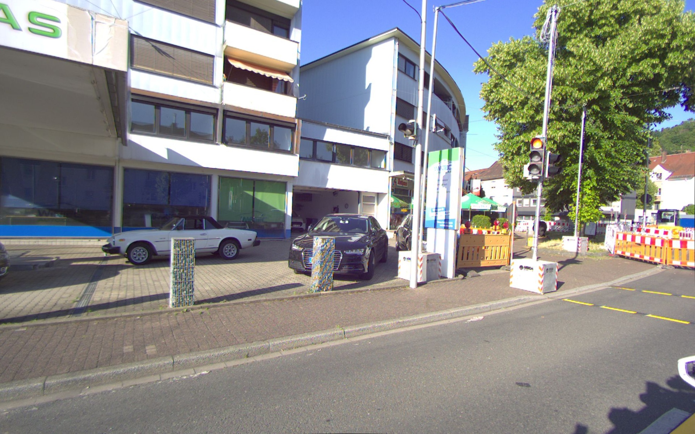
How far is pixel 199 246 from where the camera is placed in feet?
32.8

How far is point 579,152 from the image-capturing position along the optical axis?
16447 millimetres

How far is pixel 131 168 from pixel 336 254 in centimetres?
1154

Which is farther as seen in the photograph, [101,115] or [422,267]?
[101,115]

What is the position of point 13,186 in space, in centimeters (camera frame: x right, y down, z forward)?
(-1205, -113, 1277)

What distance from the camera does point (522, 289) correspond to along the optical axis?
298 inches

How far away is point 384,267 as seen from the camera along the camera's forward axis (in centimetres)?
954

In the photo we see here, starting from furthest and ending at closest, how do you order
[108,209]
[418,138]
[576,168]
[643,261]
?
[576,168] → [108,209] → [643,261] → [418,138]

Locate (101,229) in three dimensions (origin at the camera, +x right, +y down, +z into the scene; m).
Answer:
(-9.86, 0.39, 14.13)

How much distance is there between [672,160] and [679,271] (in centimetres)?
8537

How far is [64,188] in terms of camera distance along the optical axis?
13535mm

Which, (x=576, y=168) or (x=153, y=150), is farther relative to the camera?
(x=576, y=168)

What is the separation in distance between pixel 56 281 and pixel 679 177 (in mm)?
95116

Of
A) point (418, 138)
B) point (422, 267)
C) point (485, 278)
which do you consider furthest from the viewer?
point (485, 278)

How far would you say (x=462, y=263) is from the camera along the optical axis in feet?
32.3

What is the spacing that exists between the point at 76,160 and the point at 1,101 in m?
4.47

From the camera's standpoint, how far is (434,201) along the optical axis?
895 centimetres

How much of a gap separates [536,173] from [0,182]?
17.2 meters

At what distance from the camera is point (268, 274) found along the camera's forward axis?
790cm

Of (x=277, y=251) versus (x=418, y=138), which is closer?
(x=418, y=138)

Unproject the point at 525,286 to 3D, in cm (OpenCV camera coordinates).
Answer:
(385, 142, 784)

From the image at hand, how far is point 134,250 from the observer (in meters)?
9.22

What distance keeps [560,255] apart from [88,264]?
15536 mm
